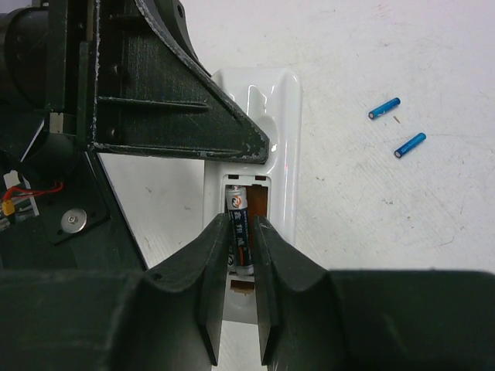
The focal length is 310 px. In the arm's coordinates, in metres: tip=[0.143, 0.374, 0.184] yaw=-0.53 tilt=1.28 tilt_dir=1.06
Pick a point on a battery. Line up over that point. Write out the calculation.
Battery: pixel (236, 193)
Spot straight below the gripper: (239, 222)
Offset right in the picture ≈ -0.001 m
Offset up in the picture ≈ 0.012 m
Picture right, in the arm's axes = (cos(yaw), sin(yaw)) = (cos(-0.53), sin(-0.53)) = (0.863, -0.506)
Picture up, in the arm's axes = (-sin(yaw), cos(yaw)) = (0.506, 0.863)
Move = offset right × picture right + offset up × picture up = -0.001 × (0.863, -0.506) + 0.012 × (0.506, 0.863) = (0.005, 0.011) m
Target = tip + move = (0.143, 0.374) + (0.005, 0.011) = (0.148, 0.385) m
Distance to move = √(0.005² + 0.011²) = 0.012 m
Lined up before moving (within 0.02 m)? 0.012 < 0.02, so yes
